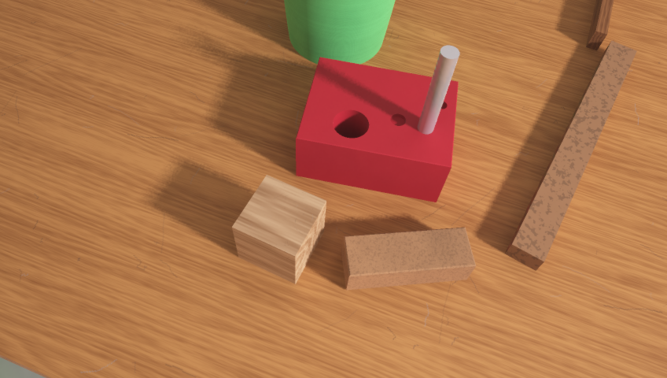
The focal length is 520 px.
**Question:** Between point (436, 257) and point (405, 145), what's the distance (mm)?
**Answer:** 73

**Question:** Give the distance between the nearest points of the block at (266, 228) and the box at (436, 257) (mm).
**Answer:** 16

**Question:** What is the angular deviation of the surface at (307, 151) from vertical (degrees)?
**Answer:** 0

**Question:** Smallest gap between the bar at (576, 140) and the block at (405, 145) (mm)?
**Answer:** 55

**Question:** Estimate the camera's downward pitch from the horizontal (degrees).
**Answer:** 57

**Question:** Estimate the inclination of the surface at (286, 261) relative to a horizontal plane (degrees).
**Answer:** 90

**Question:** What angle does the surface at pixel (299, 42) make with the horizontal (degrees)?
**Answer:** 84

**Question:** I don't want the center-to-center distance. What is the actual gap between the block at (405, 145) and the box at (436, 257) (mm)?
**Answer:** 32

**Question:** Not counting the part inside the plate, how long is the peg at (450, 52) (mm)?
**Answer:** 65

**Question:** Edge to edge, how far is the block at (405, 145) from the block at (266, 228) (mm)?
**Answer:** 32

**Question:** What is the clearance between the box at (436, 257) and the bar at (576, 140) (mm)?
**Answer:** 30

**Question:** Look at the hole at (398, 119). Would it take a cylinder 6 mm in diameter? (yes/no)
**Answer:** Yes.

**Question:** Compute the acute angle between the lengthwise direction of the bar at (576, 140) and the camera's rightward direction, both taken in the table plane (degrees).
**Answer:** 58

